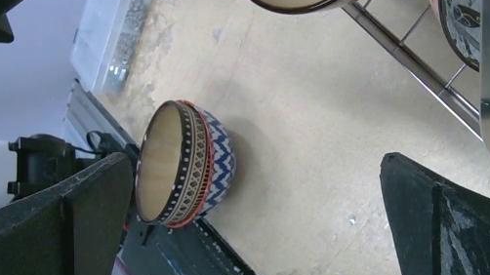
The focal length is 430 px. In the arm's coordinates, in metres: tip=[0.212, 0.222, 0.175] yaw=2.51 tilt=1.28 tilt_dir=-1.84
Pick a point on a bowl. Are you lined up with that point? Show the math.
Bowl: pixel (165, 138)
Going straight down, the gripper lands at: (465, 181)
Gap right in the image: about -0.261 m
Gap up in the image: about 0.052 m
Image right, in the arm's axes = (cos(yaw), sin(yaw)) = (cos(2.51), sin(2.51)) = (-0.807, 0.590)
Image up, in the arm's axes = (-sin(yaw), cos(yaw)) = (-0.590, -0.807)
Move = gap right * image right + gap up * image up = -0.261 * (-0.807, 0.590) + 0.052 * (-0.590, -0.807) = (0.180, -0.196) m
Goal = tip + move = (0.212, 0.222) + (0.180, -0.196) = (0.392, 0.026) m
Distance to move = sqrt(0.180^2 + (-0.196)^2) = 0.266 m
Lined up (within 0.02 m)? 0.266 >= 0.02, so no
